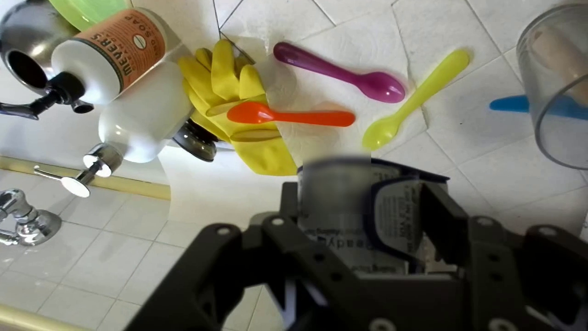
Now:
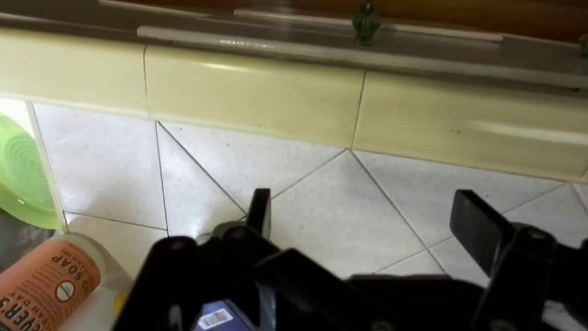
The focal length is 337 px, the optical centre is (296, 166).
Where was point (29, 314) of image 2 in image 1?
[117, 47]
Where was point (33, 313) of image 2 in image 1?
[120, 48]
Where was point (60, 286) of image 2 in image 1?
[135, 36]
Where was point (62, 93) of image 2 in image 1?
out of view
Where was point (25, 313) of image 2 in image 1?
[114, 46]
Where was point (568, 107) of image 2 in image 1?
out of view
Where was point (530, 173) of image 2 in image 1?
out of view
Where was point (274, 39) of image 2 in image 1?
out of view
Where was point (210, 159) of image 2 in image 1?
out of view
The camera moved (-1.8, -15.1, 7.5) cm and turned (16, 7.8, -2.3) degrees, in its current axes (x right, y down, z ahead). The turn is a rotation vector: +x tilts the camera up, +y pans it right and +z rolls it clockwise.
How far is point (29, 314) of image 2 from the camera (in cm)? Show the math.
Same point in image 1: (117, 47)
Lens distortion: small
Without the rotation = (117, 47) rotated by (-16, -7.8, 2.3) degrees = (70, 132)
Shift in y = 132 - 314 = -182 px
Pixels from centre = 132 - 166 = -34 px
Depth = (focal length * move down - pixels from centre * move ahead) / shift = (337 * (-15.1) - (-34) * 7.5) / (-182) = (-5088.7 - (-255)) / (-182) = -4833.7 / (-182) = 26.6 cm
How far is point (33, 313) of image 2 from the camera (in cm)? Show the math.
Same point in image 1: (120, 48)
Lens distortion: small
Without the rotation = (120, 48) rotated by (-16, -7.8, 2.3) degrees = (73, 133)
Shift in y = 133 - 313 = -180 px
Pixels from centre = 133 - 166 = -33 px
Depth = (focal length * move down - pixels from centre * move ahead) / shift = (337 * (-15.1) - (-33) * 7.5) / (-180) = (-5088.7 - (-247.5)) / (-180) = -4841.2 / (-180) = 26.9 cm
